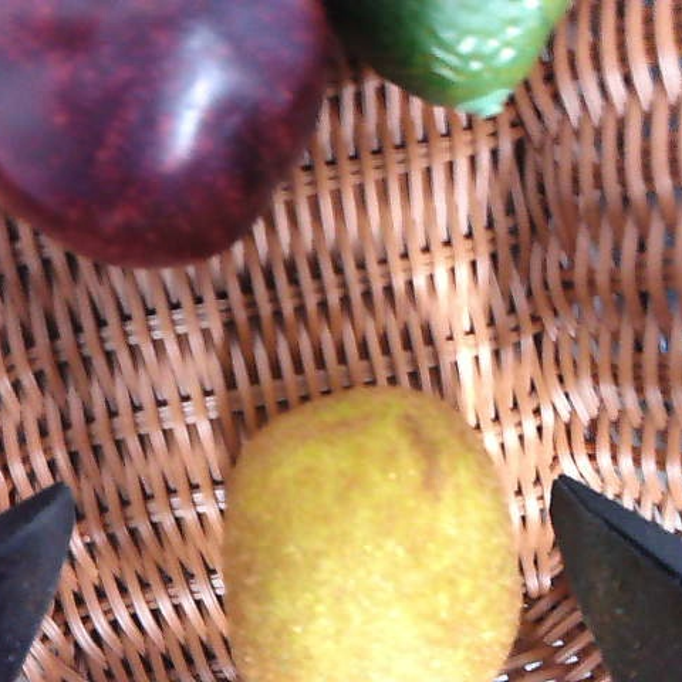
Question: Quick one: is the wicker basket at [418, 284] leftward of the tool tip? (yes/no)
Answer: No

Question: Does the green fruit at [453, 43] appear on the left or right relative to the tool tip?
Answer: right

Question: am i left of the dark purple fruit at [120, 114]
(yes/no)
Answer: No

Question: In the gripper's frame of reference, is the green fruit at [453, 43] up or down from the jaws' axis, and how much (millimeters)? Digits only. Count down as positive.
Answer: -79

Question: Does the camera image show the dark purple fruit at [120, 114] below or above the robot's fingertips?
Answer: Above

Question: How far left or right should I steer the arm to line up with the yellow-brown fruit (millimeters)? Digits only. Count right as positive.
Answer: 8

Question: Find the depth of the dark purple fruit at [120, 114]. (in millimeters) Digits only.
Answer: 83

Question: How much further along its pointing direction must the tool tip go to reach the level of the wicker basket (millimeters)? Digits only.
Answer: 41

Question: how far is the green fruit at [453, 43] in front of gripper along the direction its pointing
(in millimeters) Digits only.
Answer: 9

